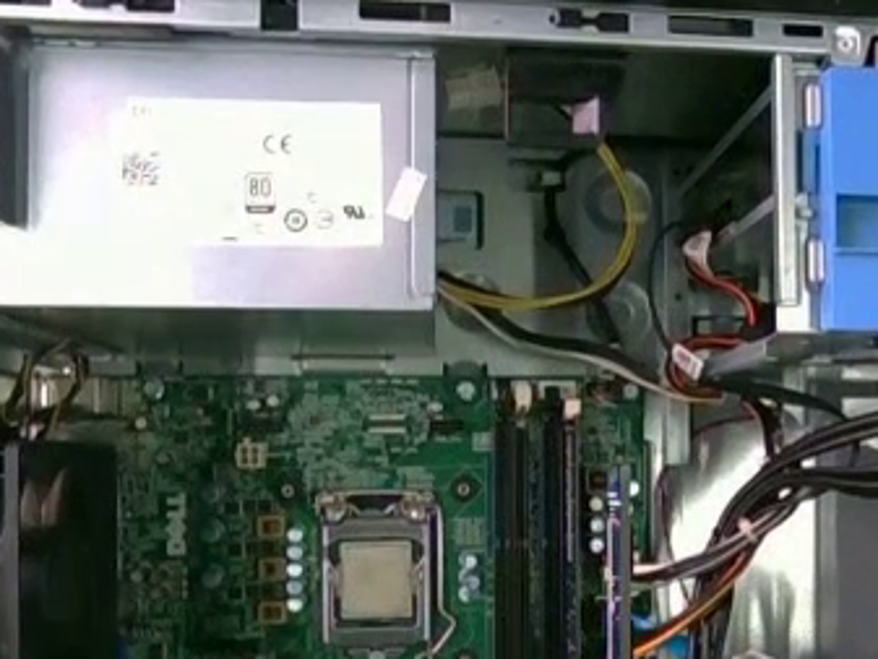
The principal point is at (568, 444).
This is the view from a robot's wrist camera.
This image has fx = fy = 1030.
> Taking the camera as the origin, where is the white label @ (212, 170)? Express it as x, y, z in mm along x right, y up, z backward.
(-105, 80, -302)
